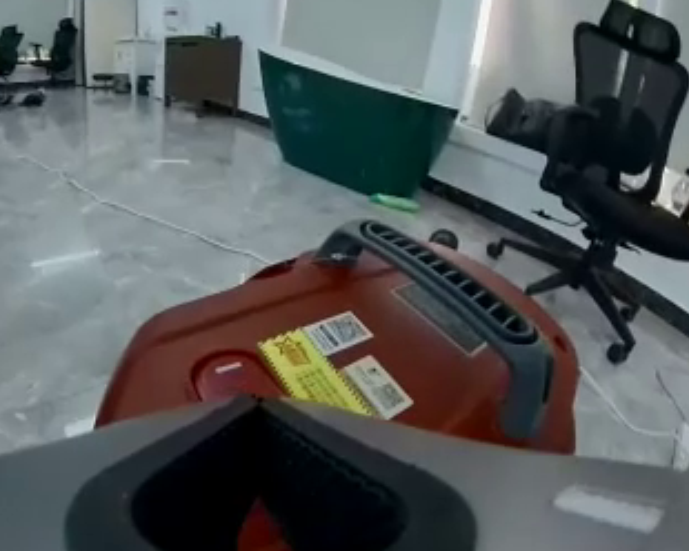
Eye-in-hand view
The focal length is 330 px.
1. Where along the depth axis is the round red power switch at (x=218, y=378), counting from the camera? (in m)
0.13 meters.
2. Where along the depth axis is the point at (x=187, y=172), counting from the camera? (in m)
1.45 meters.
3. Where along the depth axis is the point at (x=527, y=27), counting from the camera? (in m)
1.57 meters.
